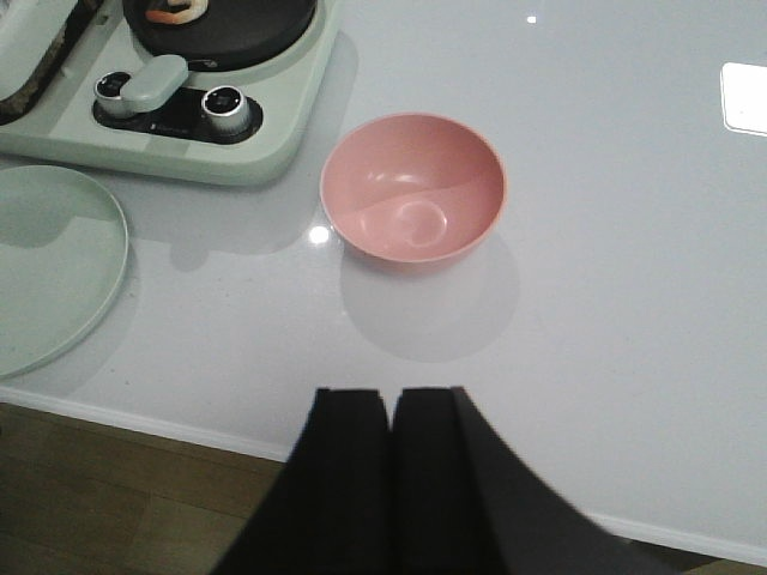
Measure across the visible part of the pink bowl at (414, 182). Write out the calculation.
Physical span ≈ 13.1 cm
Edge pixels: (321, 187), (505, 187)
Span in pixels = 505 - 321 = 184 px
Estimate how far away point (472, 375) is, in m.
0.412
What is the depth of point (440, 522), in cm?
7.9
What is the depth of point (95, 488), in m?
1.132
